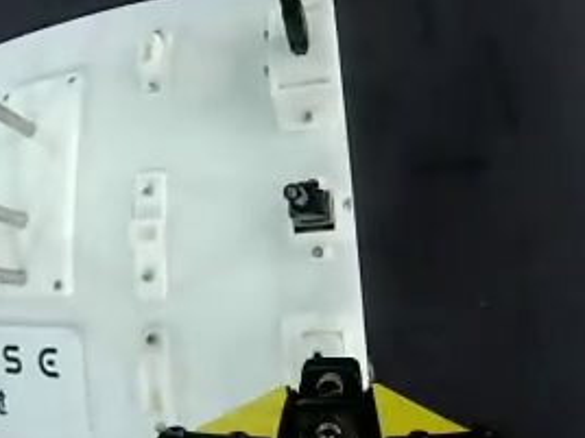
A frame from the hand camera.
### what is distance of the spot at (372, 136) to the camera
In this image, the depth of the spot at (372, 136) is roughly 215 millimetres.

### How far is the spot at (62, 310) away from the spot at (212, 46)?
The direct distance between the spot at (62, 310) and the spot at (212, 46) works out to 154 millimetres.

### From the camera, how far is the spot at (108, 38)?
The distance from the camera to the spot at (108, 38) is 237 millimetres.

